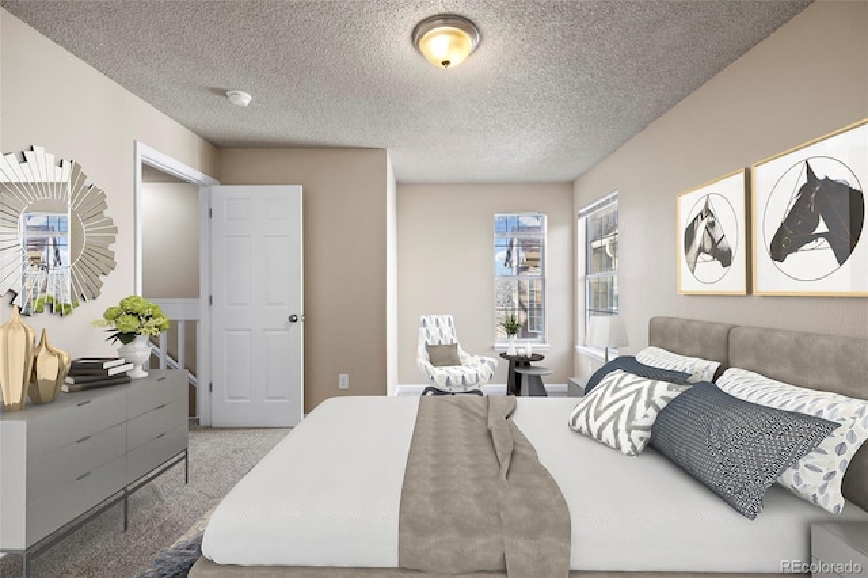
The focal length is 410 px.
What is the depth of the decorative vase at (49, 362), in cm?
184.9
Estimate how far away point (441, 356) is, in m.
4.449
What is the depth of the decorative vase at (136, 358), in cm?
238.7
